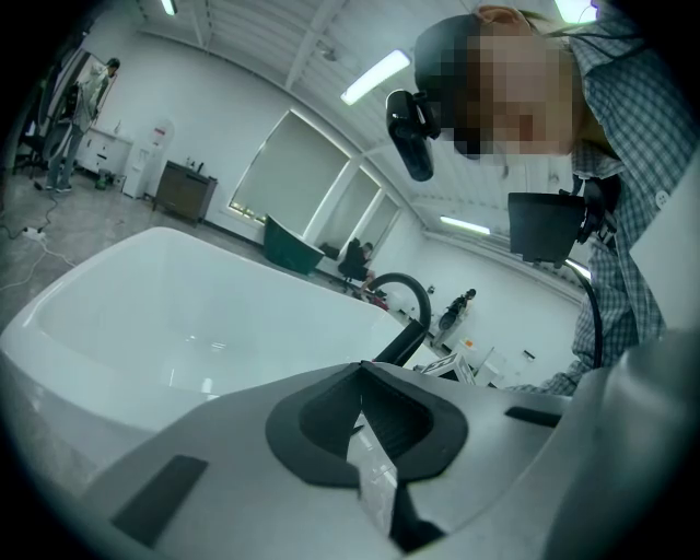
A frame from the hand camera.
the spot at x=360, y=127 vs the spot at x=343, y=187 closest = spot at x=360, y=127
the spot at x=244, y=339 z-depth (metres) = 0.74
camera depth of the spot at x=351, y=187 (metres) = 3.48
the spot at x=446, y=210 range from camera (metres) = 3.30
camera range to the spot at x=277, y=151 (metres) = 2.52
